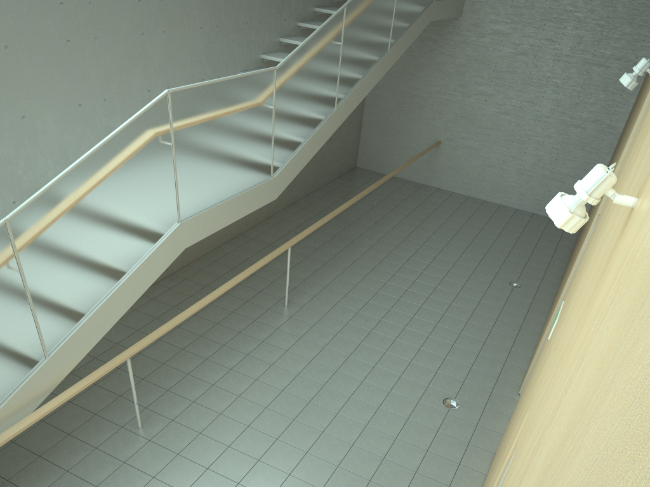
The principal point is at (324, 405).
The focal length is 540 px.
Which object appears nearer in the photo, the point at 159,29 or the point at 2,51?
the point at 2,51

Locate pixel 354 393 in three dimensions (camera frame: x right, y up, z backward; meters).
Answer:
(0.31, 0.12, -5.73)

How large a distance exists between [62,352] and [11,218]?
1.05 m

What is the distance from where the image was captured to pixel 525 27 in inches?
349

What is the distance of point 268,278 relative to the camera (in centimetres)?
745

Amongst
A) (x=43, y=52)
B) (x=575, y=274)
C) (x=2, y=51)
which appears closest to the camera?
(x=575, y=274)

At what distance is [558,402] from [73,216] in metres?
3.49

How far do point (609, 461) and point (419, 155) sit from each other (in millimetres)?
10182

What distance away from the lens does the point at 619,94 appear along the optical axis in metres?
8.79

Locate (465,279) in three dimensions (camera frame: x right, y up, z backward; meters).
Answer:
(2.08, 1.86, -7.99)

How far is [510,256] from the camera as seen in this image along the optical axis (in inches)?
345

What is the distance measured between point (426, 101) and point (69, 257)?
876 centimetres

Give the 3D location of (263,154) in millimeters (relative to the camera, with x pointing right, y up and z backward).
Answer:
(-615, 2517, -5416)

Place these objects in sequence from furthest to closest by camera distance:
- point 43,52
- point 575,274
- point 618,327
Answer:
point 43,52, point 575,274, point 618,327

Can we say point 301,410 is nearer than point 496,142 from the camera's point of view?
Yes

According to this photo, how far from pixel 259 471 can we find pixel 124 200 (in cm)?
242

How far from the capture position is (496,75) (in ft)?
30.9

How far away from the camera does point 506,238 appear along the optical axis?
9.33 meters

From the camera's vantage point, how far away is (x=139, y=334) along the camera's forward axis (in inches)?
242

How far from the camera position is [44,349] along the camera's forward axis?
3846 millimetres

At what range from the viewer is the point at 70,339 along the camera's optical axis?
4.01 m

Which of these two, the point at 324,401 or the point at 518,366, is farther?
the point at 518,366

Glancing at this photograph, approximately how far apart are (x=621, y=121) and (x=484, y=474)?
7.51m
